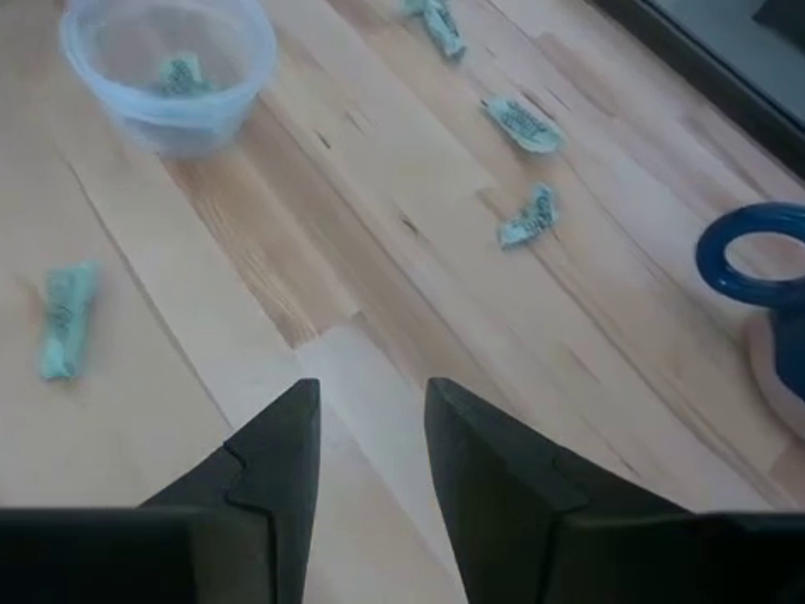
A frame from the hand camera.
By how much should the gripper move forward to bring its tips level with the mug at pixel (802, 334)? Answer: 6.5 inches.
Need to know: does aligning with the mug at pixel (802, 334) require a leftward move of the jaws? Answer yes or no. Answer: No.
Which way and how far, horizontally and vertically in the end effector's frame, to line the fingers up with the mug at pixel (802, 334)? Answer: 9.5 inches to the right, 2.3 inches down.
